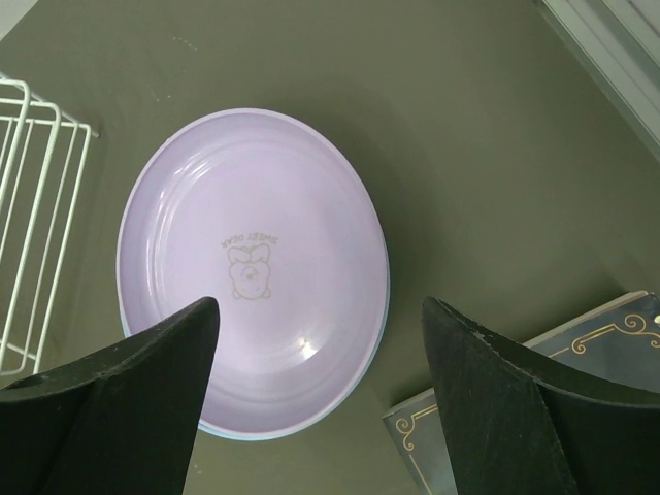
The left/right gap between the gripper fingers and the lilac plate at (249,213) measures 49 millimetres to the left.
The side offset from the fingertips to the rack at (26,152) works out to 285 millimetres to the left.
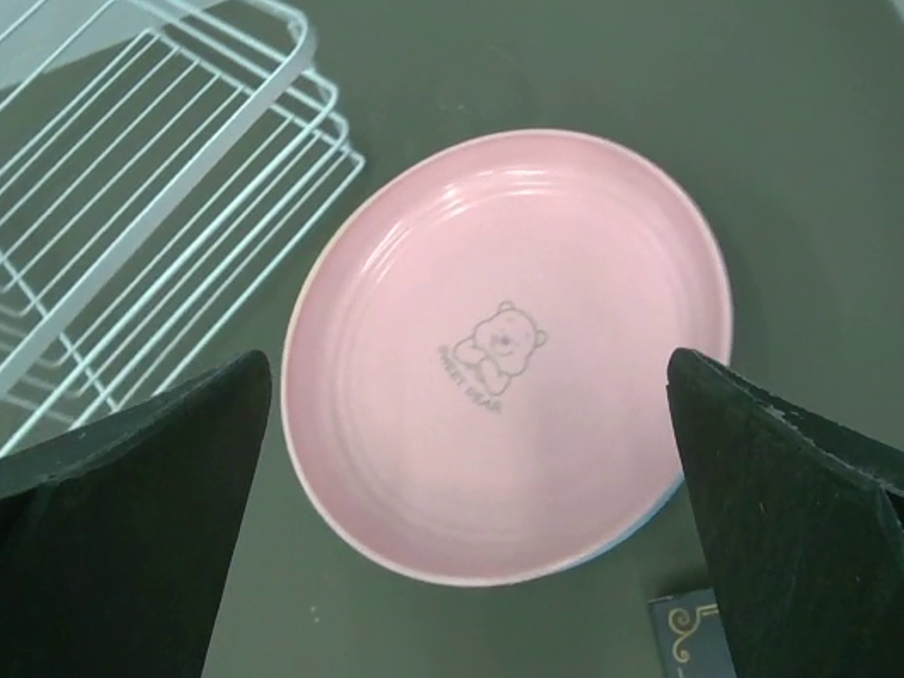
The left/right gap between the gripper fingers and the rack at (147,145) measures 239 millimetres to the left.
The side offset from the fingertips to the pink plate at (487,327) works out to 5 millimetres to the right.
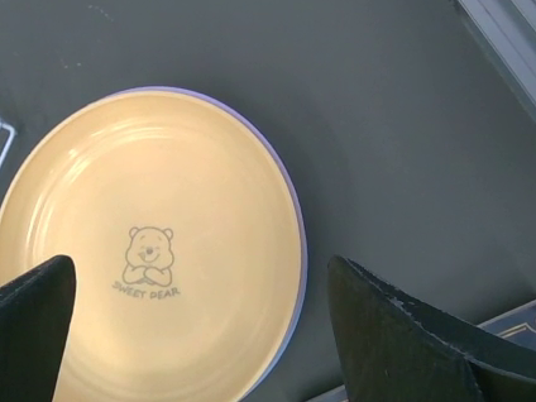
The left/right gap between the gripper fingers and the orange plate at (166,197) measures 25 millimetres to the left.
